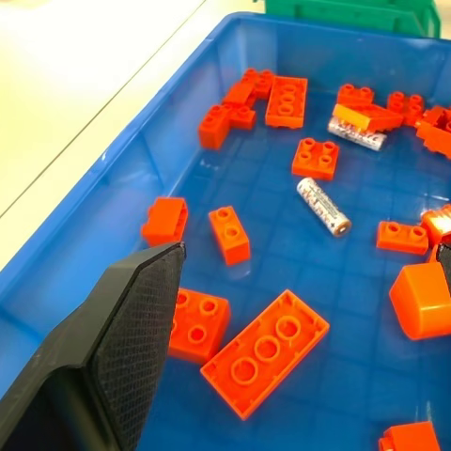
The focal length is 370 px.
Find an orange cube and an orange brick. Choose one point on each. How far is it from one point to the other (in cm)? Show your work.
Orange cube: at (201, 315), depth ≈ 18.7 cm
Orange brick: at (245, 371), depth ≈ 17.4 cm
Offset across the image ≈ 3.3 cm
Depth offset = 18.7 - 17.4 = 1.3 cm
Distance = √(offset across the image² + depth offset²) = √(3.3² + 1.3²) = 3.5 cm
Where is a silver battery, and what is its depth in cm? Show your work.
Pixel: (325, 209)
Opposite edges: (300, 181), (345, 232)
Apparent span = √((345 - 300)² + (232 - 181)²) = 68 px
Real span ≈ 4.7 cm
Depth = focal length × real span / apparent span = 370 × 4.7 / 68 = 25.6 cm
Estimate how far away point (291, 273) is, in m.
0.224
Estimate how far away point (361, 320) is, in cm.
20.6
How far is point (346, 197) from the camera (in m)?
0.263
